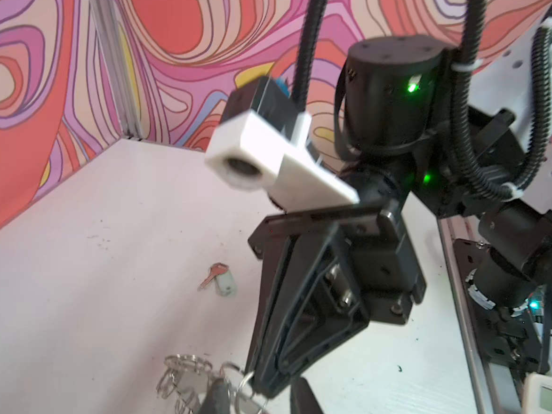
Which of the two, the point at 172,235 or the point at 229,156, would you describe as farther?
the point at 172,235

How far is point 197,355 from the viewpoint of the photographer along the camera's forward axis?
0.36 metres

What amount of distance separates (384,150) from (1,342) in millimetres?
469

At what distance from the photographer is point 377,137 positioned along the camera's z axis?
0.23 metres

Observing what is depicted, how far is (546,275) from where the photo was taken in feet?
1.20

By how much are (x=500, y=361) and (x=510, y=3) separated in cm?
50.0

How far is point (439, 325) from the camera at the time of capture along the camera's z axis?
0.42m

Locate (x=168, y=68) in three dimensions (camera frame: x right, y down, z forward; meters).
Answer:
(-0.249, -0.296, 0.723)

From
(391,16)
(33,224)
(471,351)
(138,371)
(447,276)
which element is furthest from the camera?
(391,16)

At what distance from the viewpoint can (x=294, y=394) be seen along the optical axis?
3.32 inches

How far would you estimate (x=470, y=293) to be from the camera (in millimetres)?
446

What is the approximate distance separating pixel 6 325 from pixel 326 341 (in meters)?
0.42

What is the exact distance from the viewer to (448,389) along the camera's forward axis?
1.164ft

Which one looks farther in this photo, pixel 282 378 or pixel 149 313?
pixel 149 313

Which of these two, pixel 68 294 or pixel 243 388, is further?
pixel 68 294

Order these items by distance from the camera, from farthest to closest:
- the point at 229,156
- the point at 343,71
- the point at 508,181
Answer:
the point at 508,181 > the point at 343,71 > the point at 229,156

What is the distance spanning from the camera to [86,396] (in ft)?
1.05

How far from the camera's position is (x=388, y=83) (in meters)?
0.21

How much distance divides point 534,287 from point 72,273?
61.3cm

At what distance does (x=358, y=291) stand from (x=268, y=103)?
116mm

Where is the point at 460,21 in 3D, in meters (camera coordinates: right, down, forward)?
(0.305, -0.287, 0.553)

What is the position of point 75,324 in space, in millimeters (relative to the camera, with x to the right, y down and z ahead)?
(-254, 140, 382)

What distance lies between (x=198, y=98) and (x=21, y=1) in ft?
1.13
